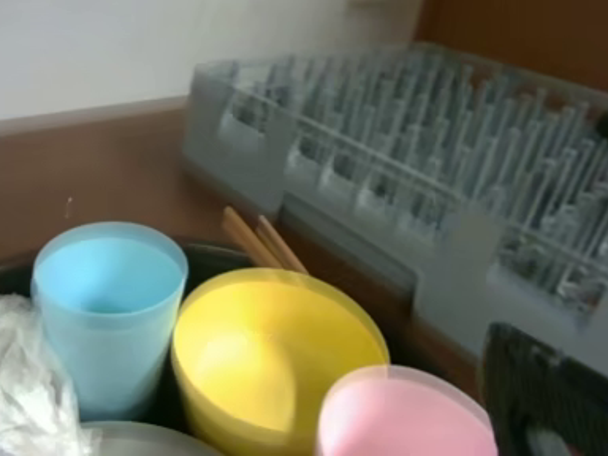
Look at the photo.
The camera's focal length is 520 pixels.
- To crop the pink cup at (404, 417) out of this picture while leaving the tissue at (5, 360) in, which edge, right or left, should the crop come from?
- Right.
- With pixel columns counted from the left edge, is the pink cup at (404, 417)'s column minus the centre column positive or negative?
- Positive.
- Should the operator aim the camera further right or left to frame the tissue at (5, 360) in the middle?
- Left.
